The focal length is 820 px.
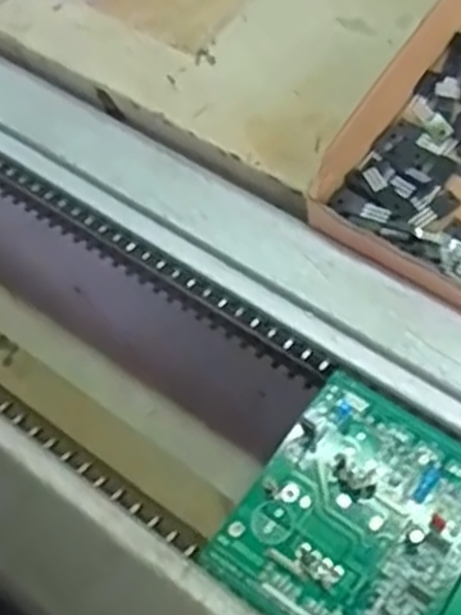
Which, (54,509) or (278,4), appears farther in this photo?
(278,4)

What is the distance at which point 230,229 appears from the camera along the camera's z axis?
39.0cm

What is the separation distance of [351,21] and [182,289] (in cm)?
19.8

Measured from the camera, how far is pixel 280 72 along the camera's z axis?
0.46 meters

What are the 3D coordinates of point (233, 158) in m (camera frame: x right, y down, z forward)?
(0.002, -0.080, 0.433)

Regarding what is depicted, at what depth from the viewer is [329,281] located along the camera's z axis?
1.206 feet

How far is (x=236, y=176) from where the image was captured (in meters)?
0.44

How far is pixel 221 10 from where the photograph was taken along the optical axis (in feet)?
1.59

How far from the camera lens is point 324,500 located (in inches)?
12.99

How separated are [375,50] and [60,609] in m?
0.32

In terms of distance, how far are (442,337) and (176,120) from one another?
0.646ft

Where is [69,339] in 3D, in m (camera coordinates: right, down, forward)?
(-0.100, 0.019, 0.532)

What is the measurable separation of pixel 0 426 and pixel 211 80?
22.7cm

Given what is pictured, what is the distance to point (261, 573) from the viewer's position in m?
0.32

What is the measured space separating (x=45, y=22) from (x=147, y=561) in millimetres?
349

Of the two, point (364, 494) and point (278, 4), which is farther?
point (278, 4)

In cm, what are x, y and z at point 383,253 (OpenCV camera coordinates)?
(6.9, -2.4, 36.5)

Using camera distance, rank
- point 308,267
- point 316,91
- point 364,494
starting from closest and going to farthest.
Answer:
point 364,494 < point 308,267 < point 316,91

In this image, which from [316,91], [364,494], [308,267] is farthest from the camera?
[316,91]

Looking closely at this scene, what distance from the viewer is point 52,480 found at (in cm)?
33.9

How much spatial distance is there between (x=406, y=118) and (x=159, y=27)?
167 mm

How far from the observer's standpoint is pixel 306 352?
0.36 meters
